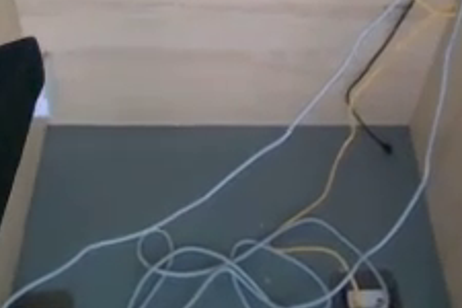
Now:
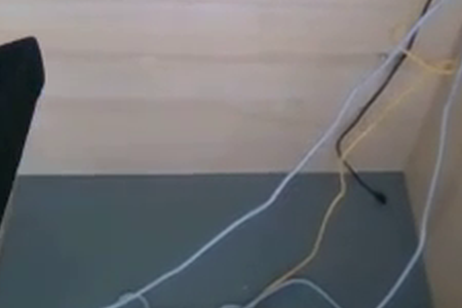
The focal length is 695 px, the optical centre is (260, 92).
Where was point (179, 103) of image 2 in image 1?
[201, 52]
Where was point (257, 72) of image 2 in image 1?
[273, 22]
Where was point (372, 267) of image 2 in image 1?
[378, 208]
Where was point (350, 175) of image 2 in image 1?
[360, 127]
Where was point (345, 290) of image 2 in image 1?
[353, 228]
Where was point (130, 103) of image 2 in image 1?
[155, 52]
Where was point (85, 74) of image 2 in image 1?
[115, 22]
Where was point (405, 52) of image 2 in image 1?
out of view
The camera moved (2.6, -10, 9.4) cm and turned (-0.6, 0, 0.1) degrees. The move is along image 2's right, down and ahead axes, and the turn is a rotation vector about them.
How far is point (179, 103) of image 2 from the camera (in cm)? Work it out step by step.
Match in image 1: (201, 52)
Lens distortion: small
Corrected for the turn = (201, 52) rotated by (0.6, 0, -0.1) degrees = (201, 45)
Disparity in y = 45 - 103 = -58 px
Pixels from centre = 45 - 92 = -47 px
Depth = (focal length × move down - pixels from centre × move ahead) / disparity = (695 × (-10) - (-47) × 9.4) / (-58) = (-6950 - (-441.8)) / (-58) = -6508.2 / (-58) = 112.2 cm
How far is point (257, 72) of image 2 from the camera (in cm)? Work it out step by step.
Match in image 1: (273, 22)
Lens distortion: small
Corrected for the turn = (273, 22) rotated by (0.6, 0, -0.1) degrees = (273, 15)
Disparity in y = 15 - 72 = -57 px
Pixels from centre = 15 - 92 = -77 px
Depth = (focal length × move down - pixels from centre × move ahead) / disparity = (695 × (-10) - (-77) × 9.4) / (-57) = (-6950 - (-723.8)) / (-57) = -6226.2 / (-57) = 109.2 cm
